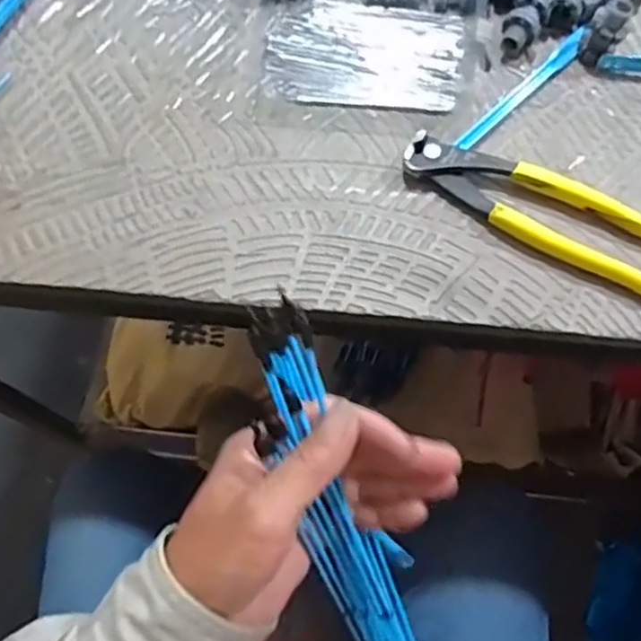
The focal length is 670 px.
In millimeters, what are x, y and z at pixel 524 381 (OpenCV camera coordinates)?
(293, 88, 940)

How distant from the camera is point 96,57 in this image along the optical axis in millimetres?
451

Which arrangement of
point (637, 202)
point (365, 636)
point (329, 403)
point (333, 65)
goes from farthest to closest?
point (333, 65) > point (637, 202) > point (365, 636) > point (329, 403)

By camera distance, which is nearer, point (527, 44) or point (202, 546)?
point (202, 546)

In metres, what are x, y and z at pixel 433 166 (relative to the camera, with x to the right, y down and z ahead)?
(0.067, -0.091, 0.396)

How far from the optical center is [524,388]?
0.938 meters

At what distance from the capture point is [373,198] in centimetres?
40.3

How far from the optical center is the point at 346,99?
1.410 ft

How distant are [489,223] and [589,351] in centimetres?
64.1

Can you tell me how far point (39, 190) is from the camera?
1.364 feet

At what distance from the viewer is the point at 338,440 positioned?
27.2 centimetres

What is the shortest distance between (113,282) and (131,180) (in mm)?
68

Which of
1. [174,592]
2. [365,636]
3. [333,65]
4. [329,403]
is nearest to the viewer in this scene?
[174,592]

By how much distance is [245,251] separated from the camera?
393 mm

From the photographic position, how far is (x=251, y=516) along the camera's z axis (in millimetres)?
257

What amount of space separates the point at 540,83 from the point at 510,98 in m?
0.023

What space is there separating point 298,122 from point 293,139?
0.012 metres

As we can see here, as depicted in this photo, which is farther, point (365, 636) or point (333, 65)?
point (333, 65)

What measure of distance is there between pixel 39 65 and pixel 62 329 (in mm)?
817

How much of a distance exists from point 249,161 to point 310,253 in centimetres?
7.4

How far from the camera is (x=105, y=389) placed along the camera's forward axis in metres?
1.023

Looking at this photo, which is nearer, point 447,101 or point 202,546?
point 202,546

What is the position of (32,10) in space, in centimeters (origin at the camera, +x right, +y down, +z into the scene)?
(-19.3, -20.8, 46.9)
